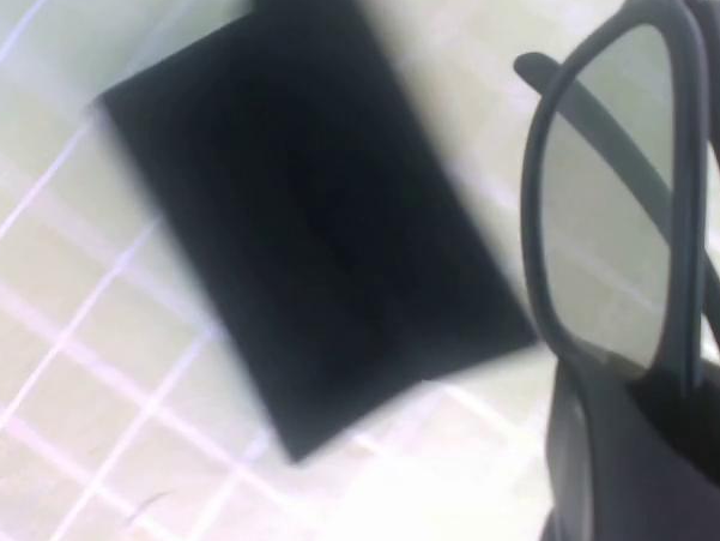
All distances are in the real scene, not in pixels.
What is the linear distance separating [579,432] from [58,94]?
31.4 centimetres

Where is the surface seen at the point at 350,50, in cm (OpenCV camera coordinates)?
(-0.4, -10.0, 33.5)

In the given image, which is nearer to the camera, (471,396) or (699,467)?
(699,467)

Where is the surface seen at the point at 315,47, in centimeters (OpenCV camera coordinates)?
(-2.0, -10.2, 33.6)

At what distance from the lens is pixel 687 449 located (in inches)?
4.31

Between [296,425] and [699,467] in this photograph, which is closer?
[699,467]

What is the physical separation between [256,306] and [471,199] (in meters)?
0.109

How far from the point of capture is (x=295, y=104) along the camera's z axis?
0.334 m

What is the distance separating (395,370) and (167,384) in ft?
0.338

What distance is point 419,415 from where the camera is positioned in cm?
32.7

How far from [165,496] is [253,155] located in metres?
0.157

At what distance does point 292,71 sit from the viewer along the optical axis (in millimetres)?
335

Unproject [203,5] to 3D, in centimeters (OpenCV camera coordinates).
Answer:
(-7.3, -12.4, 34.4)

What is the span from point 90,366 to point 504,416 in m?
0.186

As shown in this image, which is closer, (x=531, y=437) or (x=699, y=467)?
(x=699, y=467)

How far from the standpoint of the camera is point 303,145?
332 millimetres

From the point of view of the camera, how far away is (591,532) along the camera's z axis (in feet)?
0.227

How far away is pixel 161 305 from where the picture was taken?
32.7cm

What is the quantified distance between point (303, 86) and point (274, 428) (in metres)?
0.156

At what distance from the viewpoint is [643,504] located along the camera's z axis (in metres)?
0.073

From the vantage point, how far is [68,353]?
32.3 cm
